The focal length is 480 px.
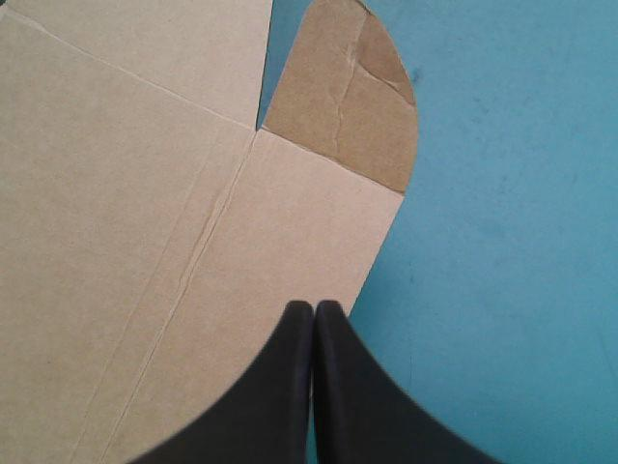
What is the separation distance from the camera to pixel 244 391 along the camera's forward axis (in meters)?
0.08

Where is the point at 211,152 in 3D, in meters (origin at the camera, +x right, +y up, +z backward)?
(-0.060, 0.036, -0.297)

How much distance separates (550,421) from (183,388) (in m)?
0.22

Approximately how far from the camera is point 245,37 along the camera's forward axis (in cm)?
30.0

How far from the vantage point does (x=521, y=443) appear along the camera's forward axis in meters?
0.28

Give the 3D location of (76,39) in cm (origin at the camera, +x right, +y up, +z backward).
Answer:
(-14.6, 10.8, -30.5)

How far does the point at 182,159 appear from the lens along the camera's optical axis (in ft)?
0.98

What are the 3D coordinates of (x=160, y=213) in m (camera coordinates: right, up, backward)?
(-0.091, -0.002, -0.296)

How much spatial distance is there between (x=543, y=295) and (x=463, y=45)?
0.16m

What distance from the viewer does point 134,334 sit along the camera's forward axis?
29.2cm

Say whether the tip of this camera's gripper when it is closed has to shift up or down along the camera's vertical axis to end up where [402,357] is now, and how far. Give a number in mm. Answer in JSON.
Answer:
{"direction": "down", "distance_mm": 56}

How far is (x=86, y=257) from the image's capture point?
0.30 meters

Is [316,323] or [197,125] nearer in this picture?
[316,323]

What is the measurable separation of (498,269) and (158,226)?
20.7 centimetres

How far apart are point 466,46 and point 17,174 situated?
288 mm

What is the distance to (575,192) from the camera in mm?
285

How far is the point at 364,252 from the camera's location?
283 mm

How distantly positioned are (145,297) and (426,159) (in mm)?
191

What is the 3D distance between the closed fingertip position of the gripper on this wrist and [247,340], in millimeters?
174

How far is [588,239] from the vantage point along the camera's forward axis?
11.13 inches

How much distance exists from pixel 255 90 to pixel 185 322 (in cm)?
14.9

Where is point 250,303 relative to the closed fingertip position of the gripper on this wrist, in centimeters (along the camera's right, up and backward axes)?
(-3.6, -2.4, -16.5)

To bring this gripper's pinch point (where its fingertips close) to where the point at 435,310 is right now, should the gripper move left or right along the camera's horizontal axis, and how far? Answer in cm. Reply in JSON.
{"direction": "right", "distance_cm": 7.5}

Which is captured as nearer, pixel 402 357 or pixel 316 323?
pixel 316 323

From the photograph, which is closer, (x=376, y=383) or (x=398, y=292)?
(x=376, y=383)
